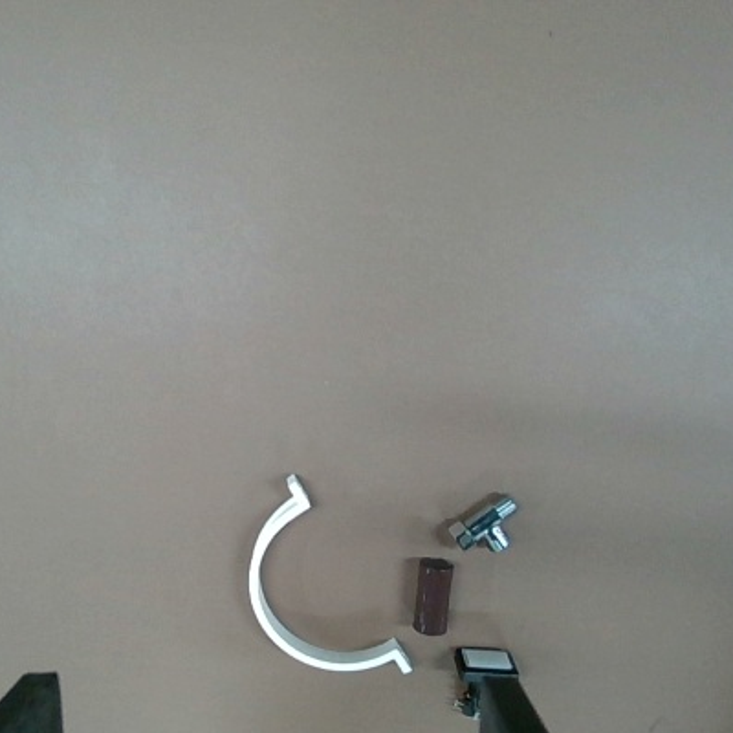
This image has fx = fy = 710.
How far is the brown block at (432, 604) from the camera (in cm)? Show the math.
Actual size ~ 6.7 cm
Edge pixels: (430, 635), (436, 558)
Size in the image = sqrt((436 - 430)**2 + (635 - 558)**2) = 77 px
Depth = focal length * actual size / size in the image = 710 * 6.7 / 77 = 61.8 cm
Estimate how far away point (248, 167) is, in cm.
56.0
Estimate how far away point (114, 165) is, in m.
0.56
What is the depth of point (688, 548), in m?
0.62
